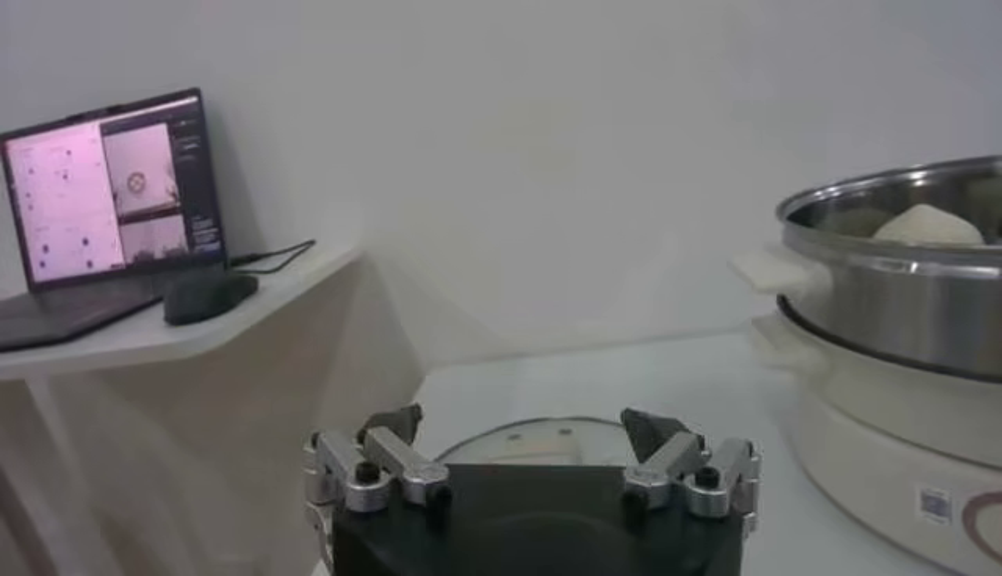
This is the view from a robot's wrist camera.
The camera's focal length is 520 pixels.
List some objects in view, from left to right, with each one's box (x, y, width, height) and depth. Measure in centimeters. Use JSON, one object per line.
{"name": "laptop", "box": [0, 89, 227, 262], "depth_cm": 75.0}
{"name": "black computer mouse", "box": [164, 271, 94, 55], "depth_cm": 49.0}
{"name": "white electric steamer pot", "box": [733, 157, 269, 419], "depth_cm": 30.3}
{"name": "white steamed bun", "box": [874, 203, 111, 43], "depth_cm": 41.0}

